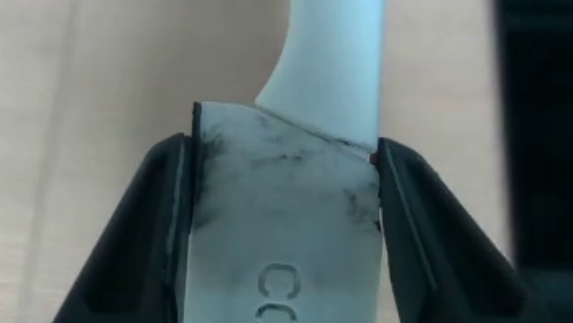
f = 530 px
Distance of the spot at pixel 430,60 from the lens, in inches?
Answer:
9.9 inches
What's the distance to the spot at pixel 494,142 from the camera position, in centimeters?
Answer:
23.9 centimeters
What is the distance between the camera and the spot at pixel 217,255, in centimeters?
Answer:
11.4 centimeters
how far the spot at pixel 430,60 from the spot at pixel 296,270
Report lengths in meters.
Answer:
0.166 meters
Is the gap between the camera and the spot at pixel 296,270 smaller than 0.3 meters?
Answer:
yes
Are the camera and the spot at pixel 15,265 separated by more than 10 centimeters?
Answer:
yes
